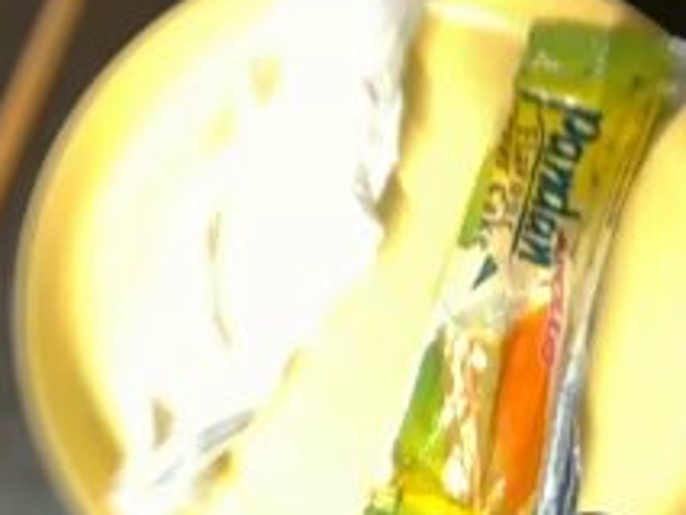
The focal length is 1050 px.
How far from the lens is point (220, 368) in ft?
0.919

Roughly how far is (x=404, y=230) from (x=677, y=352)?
0.224ft

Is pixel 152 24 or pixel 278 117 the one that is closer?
pixel 278 117

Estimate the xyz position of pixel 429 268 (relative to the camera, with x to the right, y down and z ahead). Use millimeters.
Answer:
(20, 3, 280)

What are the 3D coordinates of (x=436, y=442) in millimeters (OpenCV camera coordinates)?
(21, 45, 272)

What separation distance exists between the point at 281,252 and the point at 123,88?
2.39 inches

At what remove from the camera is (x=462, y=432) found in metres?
0.270

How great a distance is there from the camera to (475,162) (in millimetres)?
281

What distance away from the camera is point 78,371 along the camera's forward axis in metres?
0.278

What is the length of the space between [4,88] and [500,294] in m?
0.148

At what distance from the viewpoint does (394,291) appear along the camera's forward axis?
28.0 centimetres

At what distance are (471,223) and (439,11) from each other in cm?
5.5

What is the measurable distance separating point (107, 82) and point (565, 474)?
0.486 ft

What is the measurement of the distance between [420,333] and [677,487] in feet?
0.217

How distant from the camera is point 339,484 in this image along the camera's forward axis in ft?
0.909

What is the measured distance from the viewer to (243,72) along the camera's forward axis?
0.924ft

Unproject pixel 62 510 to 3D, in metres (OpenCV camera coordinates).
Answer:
(-0.077, 0.070, 0.282)

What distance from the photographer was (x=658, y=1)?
0.286m

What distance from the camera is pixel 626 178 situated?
26.3cm
